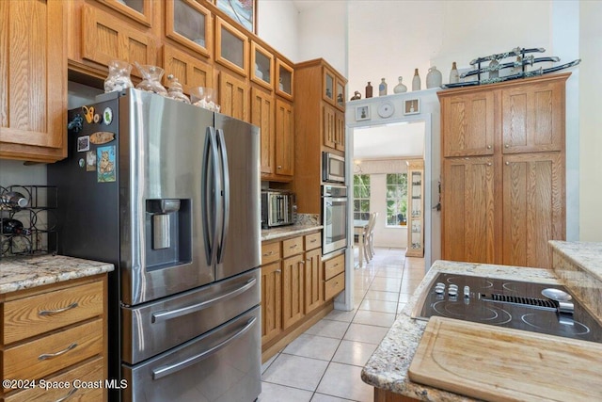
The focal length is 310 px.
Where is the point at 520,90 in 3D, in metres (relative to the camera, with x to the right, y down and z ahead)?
(1.93, -0.97, 2.76)

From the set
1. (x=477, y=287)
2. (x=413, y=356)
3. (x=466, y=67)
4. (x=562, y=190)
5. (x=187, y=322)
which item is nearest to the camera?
(x=413, y=356)

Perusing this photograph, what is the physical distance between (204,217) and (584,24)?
13.7 ft

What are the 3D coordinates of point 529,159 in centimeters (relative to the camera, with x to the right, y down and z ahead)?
(199, -36, 273)

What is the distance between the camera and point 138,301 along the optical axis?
132 cm

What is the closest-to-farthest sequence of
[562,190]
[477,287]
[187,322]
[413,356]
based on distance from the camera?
[413,356], [477,287], [187,322], [562,190]

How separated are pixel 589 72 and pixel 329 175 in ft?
9.91

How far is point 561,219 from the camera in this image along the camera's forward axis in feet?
8.66

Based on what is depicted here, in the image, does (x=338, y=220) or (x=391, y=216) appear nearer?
(x=338, y=220)

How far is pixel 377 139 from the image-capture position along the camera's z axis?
23.7ft

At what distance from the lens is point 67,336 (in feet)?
3.79

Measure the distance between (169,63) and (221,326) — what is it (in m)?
1.59

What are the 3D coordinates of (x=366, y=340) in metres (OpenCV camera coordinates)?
(0.59, 1.26, 2.85)

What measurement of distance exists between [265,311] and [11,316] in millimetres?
1567

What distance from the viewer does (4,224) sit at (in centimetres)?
143

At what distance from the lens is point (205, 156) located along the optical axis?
1616 millimetres

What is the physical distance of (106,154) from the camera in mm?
1371

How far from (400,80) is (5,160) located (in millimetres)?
3587

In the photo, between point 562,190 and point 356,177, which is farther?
point 356,177

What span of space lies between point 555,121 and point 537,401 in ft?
9.70

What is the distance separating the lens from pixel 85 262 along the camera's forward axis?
1.37m

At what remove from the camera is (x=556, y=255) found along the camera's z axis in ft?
4.98

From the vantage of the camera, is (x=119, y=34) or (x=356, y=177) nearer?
(x=119, y=34)
